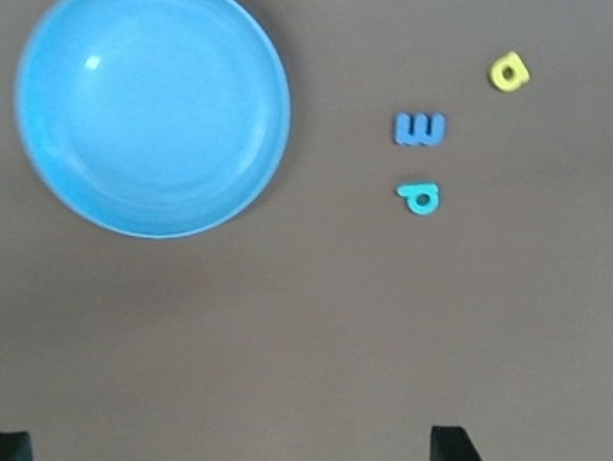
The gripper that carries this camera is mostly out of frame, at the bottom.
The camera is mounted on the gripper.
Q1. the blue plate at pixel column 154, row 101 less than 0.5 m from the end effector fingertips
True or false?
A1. True

